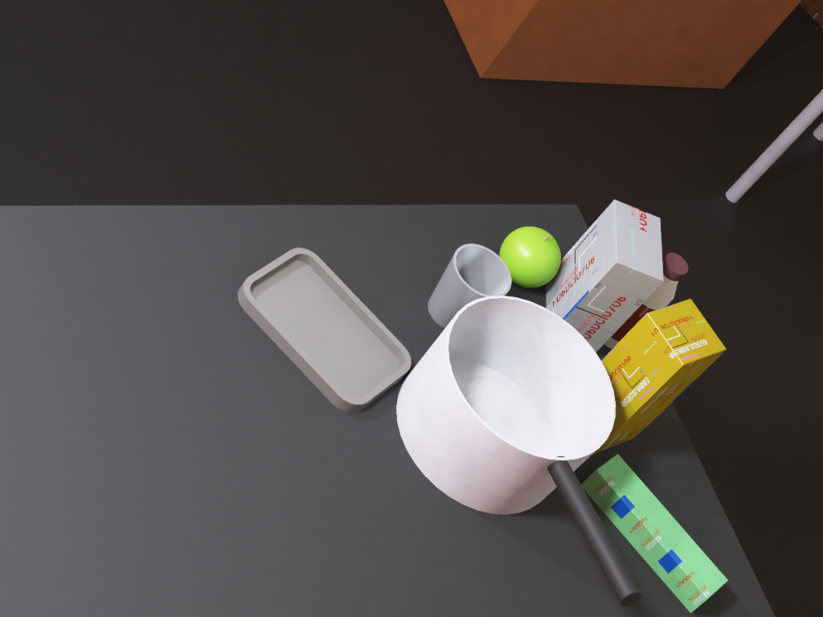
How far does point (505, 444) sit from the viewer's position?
1.931 m

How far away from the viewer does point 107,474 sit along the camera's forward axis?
1.825 meters

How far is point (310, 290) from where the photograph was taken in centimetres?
208.3

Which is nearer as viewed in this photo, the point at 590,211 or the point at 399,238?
the point at 399,238

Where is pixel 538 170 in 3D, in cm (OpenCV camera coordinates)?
(23.1, -25.2, 358.2)

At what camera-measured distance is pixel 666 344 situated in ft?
6.662

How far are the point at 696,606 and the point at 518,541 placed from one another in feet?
0.686

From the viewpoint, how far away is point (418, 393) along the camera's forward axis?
2002 mm

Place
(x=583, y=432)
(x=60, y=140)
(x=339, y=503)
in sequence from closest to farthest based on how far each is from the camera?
1. (x=339, y=503)
2. (x=583, y=432)
3. (x=60, y=140)

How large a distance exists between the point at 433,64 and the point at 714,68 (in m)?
0.650

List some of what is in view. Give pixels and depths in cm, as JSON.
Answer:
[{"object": "pot", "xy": [522, 402], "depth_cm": 213.3}, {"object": "cup", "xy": [468, 281], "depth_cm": 216.4}]

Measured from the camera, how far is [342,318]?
208.1 centimetres

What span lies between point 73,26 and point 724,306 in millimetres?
1281

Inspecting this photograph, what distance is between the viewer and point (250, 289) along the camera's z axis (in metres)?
2.025

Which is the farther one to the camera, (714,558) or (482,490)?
(714,558)

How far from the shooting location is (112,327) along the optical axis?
6.333ft

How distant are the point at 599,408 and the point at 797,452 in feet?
4.916

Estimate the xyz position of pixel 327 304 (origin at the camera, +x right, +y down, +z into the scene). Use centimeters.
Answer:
(-8.9, -0.4, 208.2)
